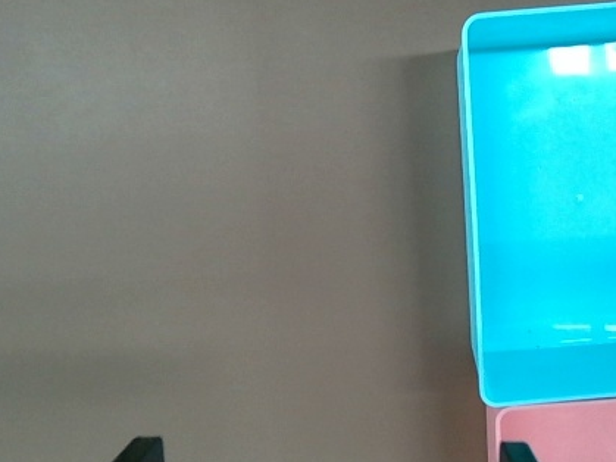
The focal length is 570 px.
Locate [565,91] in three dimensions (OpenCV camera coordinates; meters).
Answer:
(0.243, -0.132, 0.516)

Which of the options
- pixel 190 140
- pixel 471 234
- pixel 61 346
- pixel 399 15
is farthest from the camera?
pixel 61 346

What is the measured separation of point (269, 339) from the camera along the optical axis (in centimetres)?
58.3

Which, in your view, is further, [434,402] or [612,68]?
[434,402]

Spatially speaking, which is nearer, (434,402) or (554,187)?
(554,187)

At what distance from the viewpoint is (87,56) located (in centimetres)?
56.4

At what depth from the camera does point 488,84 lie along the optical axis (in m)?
0.524

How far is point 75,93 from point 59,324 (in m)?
0.231

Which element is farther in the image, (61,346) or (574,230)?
(61,346)

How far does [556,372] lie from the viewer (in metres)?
0.497

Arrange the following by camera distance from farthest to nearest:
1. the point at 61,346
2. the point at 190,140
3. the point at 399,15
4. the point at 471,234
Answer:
1. the point at 61,346
2. the point at 190,140
3. the point at 399,15
4. the point at 471,234

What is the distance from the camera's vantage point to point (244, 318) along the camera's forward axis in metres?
0.583

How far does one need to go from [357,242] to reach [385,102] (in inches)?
5.36

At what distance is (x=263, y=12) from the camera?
53.7 centimetres

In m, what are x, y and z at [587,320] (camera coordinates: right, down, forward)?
(0.283, 0.090, 0.546)

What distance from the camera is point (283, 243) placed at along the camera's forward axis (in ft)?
1.860

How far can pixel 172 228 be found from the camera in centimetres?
57.8

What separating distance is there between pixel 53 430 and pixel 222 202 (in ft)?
1.005

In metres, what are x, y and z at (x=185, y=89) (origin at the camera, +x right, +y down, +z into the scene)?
(-0.113, -0.134, 0.557)

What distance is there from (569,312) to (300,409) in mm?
293

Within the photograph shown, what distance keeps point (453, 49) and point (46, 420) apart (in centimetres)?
55.9

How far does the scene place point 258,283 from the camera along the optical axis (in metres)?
0.576

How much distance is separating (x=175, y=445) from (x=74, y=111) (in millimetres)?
352
